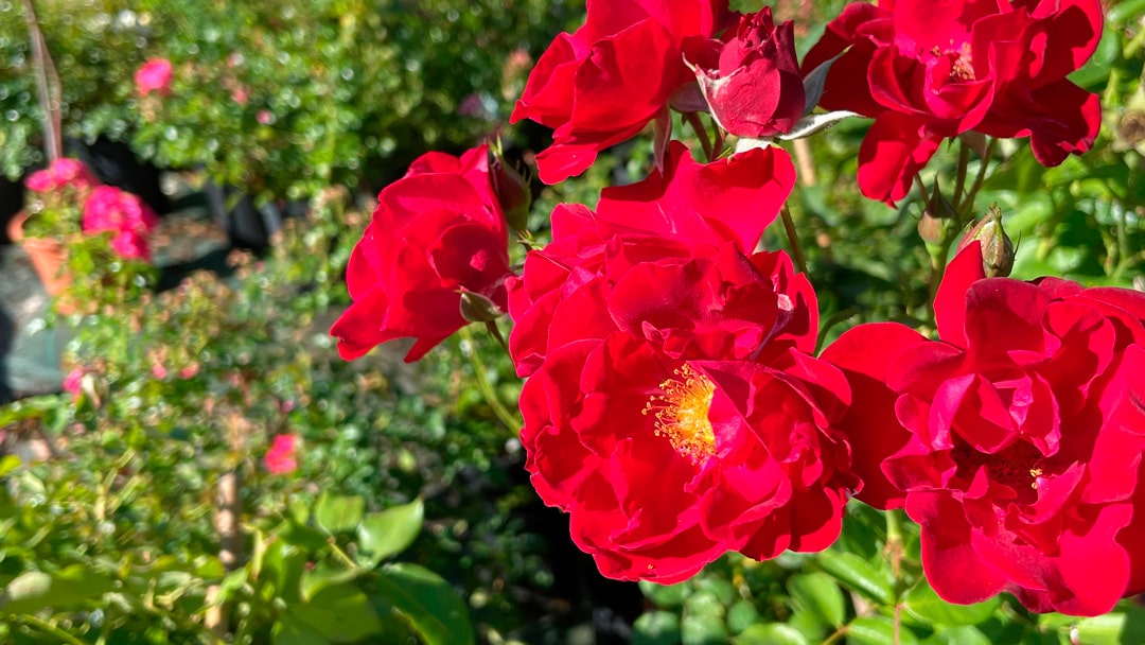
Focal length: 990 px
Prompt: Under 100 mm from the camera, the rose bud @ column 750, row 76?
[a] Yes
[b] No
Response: b

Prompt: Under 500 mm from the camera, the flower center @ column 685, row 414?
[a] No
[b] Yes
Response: b

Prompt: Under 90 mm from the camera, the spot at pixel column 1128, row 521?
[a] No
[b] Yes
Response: a

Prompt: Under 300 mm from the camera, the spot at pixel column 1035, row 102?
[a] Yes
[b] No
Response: a

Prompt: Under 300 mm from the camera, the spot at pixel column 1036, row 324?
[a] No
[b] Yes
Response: b

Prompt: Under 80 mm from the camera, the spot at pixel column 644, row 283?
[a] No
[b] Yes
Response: a

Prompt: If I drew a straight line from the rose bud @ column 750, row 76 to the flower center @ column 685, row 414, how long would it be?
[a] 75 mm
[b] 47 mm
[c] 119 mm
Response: a

